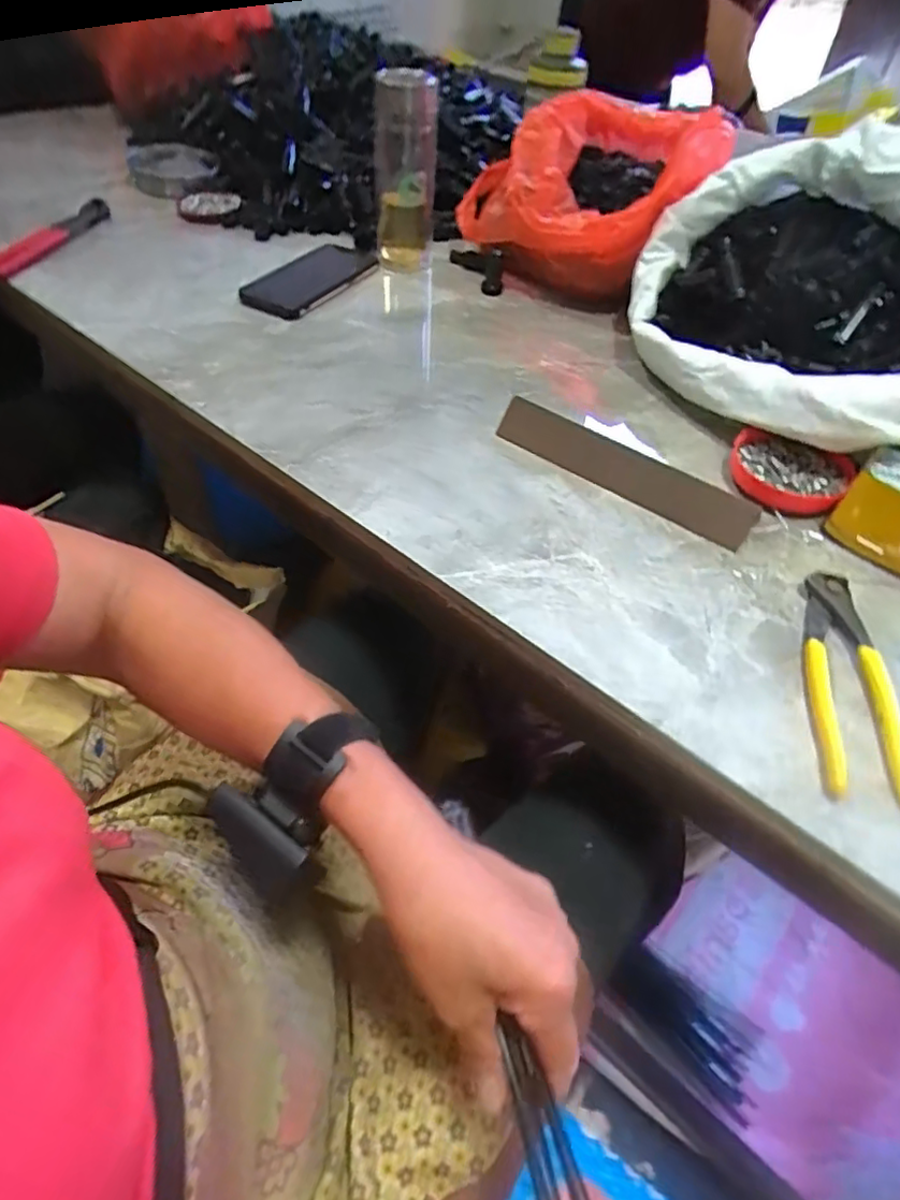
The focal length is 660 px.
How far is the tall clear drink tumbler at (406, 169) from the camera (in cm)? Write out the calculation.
Edge pixels: (406, 68), (406, 270)
True size ≈ 22.4 cm
Size in pixels = 270 − 68 = 202 px
Distance from the camera = focal length × true size ÷ size in pixels = 660 × 22.4 ÷ 202 = 73.2 cm
